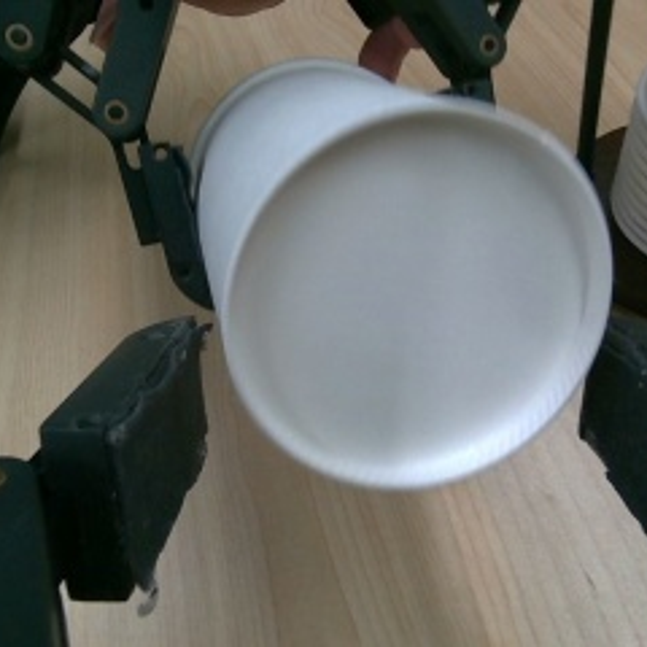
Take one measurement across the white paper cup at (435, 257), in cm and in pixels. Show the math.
True span ≈ 5.5 cm
Edges: (217, 304), (602, 222)
Span in pixels = √((602 - 217)² + (304 - 222)²) = 394 px
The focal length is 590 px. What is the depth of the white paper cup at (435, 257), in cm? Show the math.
Depth = focal length × true span / span in pixels = 590 × 5.5 / 394 = 8.2 cm
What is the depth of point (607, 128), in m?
0.276
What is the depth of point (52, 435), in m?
0.064
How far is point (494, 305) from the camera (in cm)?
8.8
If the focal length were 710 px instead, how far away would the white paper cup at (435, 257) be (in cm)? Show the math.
Depth = focal length × true span / span in pixels = 710 × 5.5 / 394 = 9.9 cm
